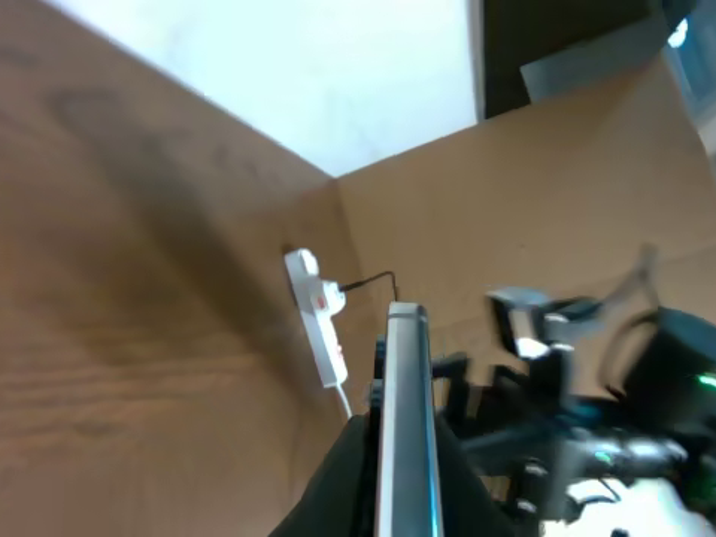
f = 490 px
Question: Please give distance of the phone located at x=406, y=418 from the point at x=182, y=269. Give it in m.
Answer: ~0.451 m

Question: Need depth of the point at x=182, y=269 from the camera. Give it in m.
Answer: ~0.484 m

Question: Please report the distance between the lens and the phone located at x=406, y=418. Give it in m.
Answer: ~0.069 m

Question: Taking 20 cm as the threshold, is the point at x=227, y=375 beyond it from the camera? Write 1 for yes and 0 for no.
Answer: 1

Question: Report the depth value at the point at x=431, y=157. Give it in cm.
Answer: ~109.4 cm

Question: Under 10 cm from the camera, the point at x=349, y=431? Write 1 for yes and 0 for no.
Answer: 1

